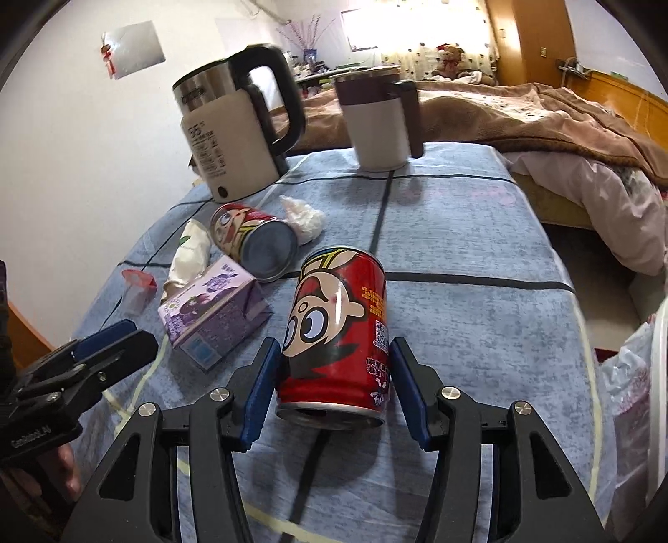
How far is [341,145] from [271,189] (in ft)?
1.360

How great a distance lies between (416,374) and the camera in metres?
0.088

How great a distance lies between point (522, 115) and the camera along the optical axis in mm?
599

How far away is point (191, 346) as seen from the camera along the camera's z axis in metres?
0.140

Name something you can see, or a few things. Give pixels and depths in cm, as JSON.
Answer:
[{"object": "blue checked tablecloth", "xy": [479, 233], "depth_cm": 18.4}, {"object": "red cartoon-printed drink can", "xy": [338, 329], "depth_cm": 10.3}]

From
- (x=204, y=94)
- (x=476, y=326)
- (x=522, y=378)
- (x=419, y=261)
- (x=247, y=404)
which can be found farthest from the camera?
(x=204, y=94)

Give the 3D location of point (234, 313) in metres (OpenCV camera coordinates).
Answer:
(-0.063, 0.021, 0.158)

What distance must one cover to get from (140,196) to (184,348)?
139.0cm

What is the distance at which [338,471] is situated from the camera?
10.0 centimetres

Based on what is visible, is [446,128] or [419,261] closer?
[419,261]

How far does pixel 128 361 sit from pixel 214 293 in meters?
0.075

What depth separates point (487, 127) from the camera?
47.1cm

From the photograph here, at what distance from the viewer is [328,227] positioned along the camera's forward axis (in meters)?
0.237

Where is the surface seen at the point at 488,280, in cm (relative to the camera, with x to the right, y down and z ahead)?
(10.6, -0.1, 15.2)

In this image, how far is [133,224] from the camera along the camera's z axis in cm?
103.0

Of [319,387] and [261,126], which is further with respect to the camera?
[261,126]

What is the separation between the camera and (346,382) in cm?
8.9

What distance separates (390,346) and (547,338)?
10.2cm
